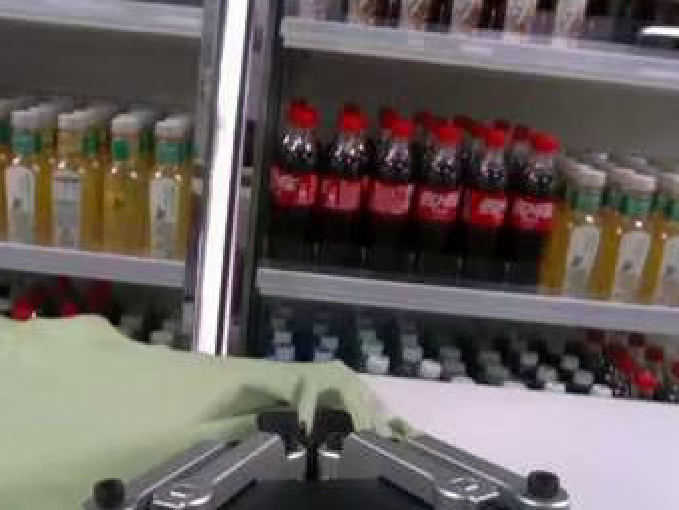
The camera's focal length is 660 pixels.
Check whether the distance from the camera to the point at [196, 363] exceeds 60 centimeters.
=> No.
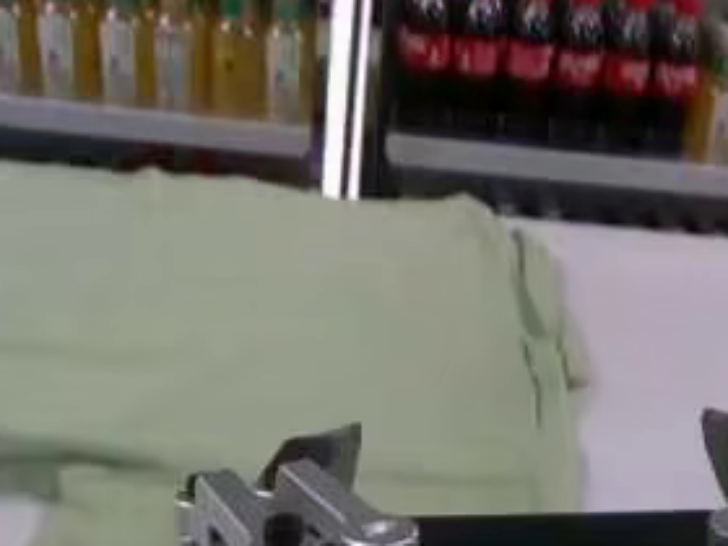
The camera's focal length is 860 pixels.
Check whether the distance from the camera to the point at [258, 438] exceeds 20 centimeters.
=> Yes.
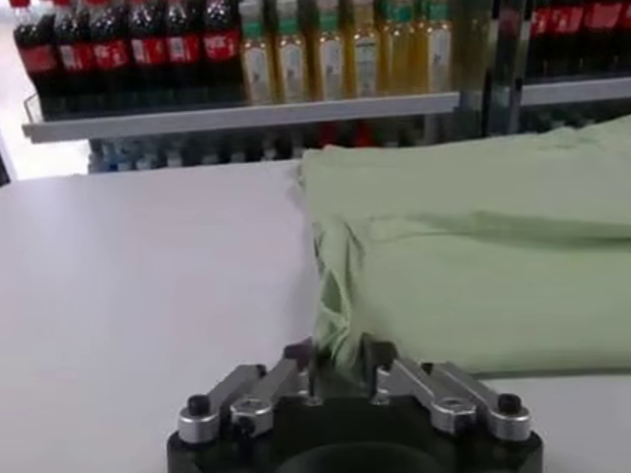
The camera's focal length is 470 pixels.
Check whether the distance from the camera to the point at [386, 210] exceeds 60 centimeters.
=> No.
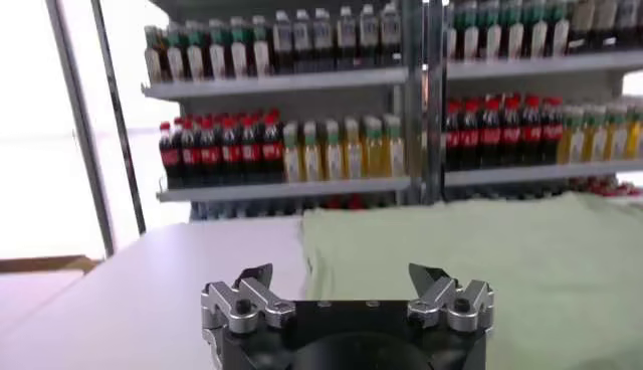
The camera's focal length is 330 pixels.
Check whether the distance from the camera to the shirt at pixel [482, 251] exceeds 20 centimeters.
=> Yes.
